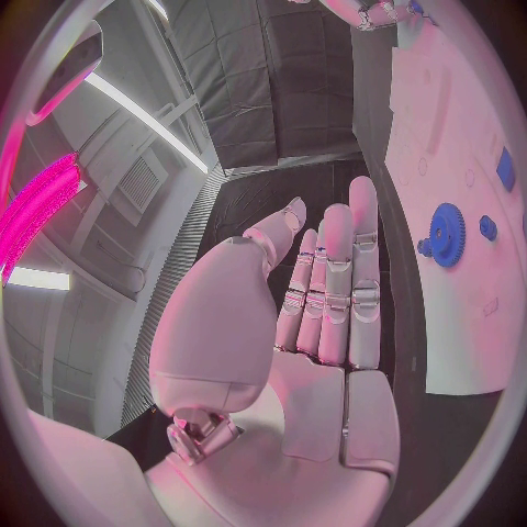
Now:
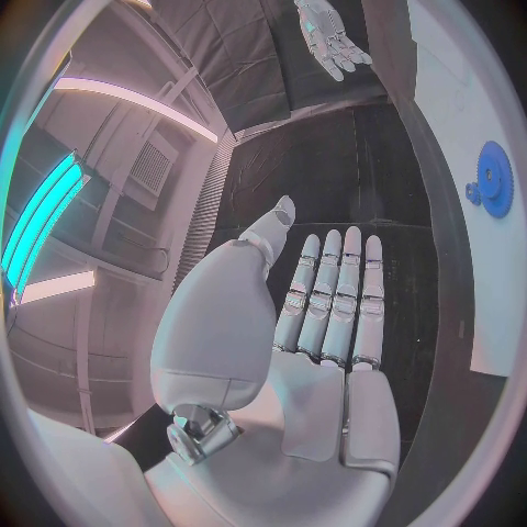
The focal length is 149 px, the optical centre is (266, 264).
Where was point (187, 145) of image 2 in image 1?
[177, 169]
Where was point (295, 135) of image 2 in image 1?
[280, 182]
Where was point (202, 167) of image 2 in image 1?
[189, 195]
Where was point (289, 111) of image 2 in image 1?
[276, 159]
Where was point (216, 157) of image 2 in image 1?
[204, 188]
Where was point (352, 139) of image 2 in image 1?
[331, 192]
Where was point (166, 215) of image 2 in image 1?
[148, 235]
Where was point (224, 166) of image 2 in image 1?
[211, 198]
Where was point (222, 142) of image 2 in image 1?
[211, 175]
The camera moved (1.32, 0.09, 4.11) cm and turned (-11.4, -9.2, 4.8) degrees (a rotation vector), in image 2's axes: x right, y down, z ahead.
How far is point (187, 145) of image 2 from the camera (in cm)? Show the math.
Match in image 1: (177, 169)
Lens distortion: too large to triangulate
Depth ≈ 173.5 cm
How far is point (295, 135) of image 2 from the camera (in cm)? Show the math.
Match in image 1: (280, 182)
Lens distortion: too large to triangulate
Depth ≈ 89.7 cm
